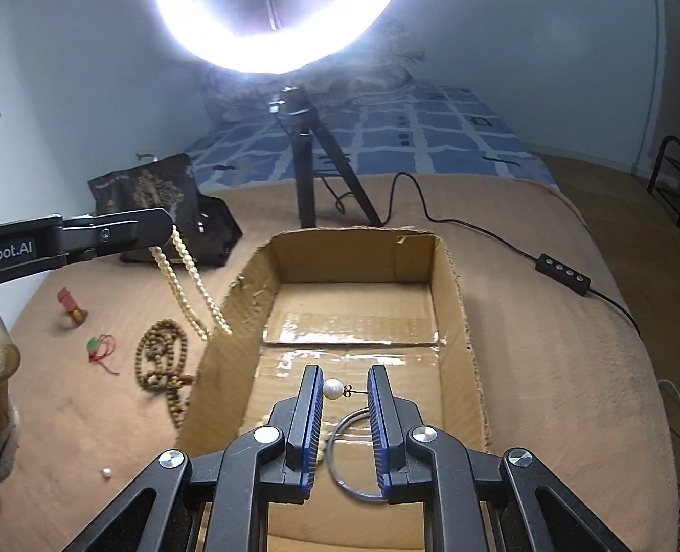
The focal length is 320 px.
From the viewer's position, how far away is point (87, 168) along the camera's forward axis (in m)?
0.545

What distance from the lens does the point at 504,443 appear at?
18.3 cm

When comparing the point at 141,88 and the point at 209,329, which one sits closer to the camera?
the point at 209,329

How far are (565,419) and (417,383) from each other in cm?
13.1

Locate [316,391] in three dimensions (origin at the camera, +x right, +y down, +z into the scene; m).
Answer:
(-0.008, 0.039, 0.101)

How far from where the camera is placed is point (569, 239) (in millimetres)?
340

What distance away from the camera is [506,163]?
0.533 m

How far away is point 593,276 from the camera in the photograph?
0.942 feet

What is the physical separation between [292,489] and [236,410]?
0.176m

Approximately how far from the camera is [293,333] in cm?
27.6

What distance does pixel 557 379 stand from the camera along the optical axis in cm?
21.0

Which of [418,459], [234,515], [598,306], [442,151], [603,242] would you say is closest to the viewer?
[234,515]

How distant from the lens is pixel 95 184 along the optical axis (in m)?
0.352

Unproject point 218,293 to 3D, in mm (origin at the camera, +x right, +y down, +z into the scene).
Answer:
(-138, 19, 340)

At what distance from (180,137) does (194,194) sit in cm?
76.6

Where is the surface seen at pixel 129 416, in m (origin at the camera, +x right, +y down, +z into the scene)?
(-0.204, 0.132, 0.231)

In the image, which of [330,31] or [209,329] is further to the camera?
[209,329]

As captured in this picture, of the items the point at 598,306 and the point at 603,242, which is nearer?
the point at 598,306

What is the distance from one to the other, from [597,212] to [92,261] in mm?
1576

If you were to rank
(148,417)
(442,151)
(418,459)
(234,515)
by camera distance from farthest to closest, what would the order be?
(442,151), (148,417), (418,459), (234,515)

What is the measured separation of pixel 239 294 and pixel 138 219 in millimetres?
138

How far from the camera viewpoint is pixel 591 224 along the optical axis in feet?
2.879

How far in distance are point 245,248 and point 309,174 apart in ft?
0.481
